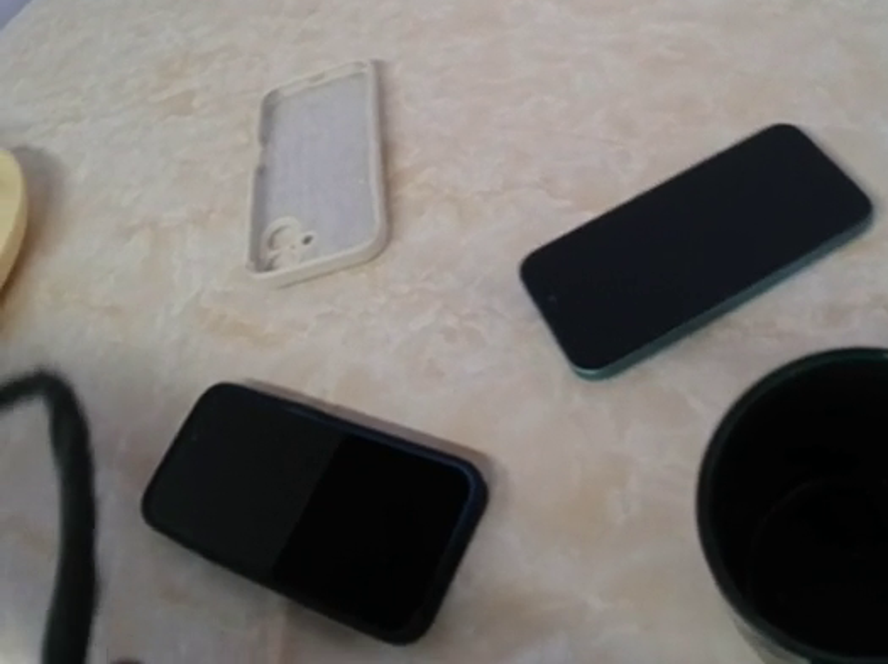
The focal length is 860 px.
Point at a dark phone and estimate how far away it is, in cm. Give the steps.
Pixel: (697, 245)
Opposite edges: (548, 327), (839, 168)
Apparent span = sqrt((839 - 548)^2 + (327 - 168)^2) = 332 px
Physical span ≈ 14.6 cm
Depth = focal length * physical span / apparent span = 860 * 14.6 / 332 = 37.8 cm
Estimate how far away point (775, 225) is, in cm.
35.9
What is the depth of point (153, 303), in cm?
44.6
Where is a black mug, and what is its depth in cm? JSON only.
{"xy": [866, 504], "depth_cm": 28.2}
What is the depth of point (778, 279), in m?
0.349
